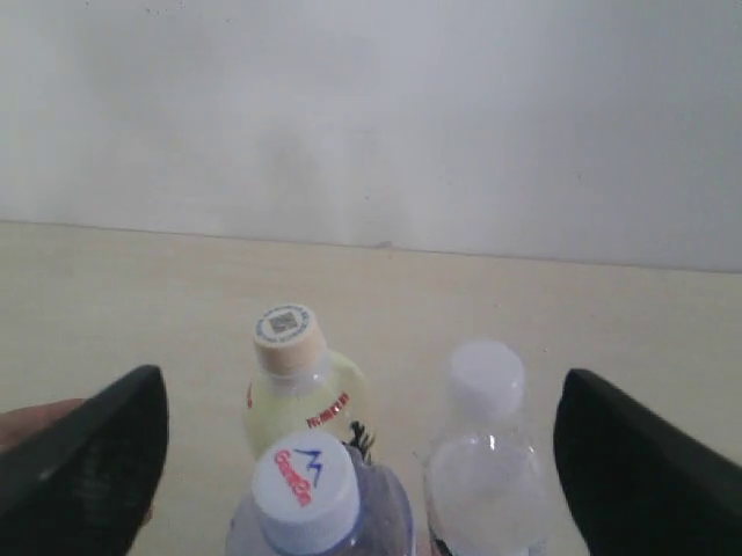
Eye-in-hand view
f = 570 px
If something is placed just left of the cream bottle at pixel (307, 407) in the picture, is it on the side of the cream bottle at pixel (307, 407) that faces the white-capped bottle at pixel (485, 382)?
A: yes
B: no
B
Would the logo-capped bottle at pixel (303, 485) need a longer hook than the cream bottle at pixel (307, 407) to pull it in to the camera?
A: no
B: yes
A
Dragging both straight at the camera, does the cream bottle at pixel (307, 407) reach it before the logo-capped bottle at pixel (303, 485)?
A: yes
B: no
B
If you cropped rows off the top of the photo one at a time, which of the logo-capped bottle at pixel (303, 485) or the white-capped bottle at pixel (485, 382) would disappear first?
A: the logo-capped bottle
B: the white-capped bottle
B
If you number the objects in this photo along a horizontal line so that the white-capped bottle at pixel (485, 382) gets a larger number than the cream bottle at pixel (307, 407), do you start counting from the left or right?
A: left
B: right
A
